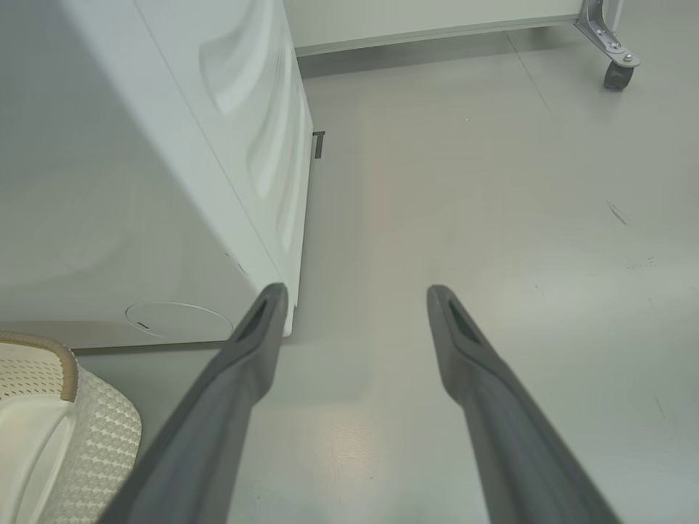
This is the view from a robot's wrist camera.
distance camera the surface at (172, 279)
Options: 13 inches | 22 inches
13 inches
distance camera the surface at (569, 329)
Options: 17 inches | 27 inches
17 inches
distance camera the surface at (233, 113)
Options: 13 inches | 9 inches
13 inches
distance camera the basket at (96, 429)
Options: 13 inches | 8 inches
13 inches
